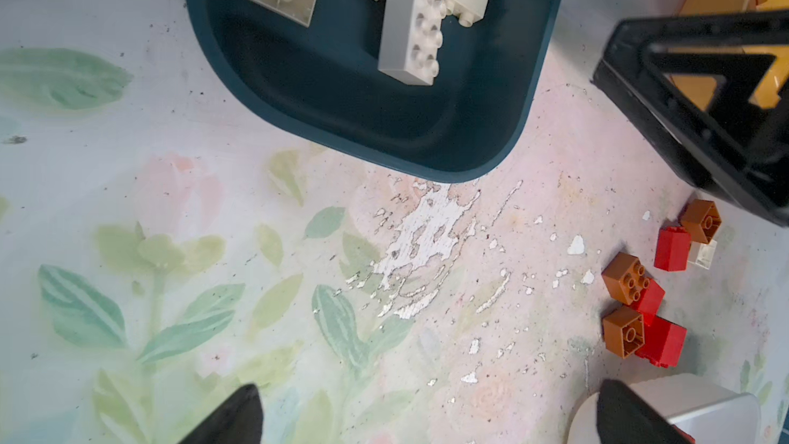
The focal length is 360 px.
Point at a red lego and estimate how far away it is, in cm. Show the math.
Pixel: (665, 335)
Endpoints: (645, 336), (681, 351)
Size in pixels = √((681 − 645)² + (351 − 336)²) = 39 px
True size ≈ 3.8 cm
Distance from the camera = focal length × true size / size in pixels = 360 × 3.8 / 39 = 35.1 cm
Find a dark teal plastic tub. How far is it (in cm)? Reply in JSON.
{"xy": [304, 75], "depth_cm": 20.3}
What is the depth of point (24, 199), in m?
0.16
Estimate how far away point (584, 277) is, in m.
0.33
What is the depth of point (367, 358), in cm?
24.4
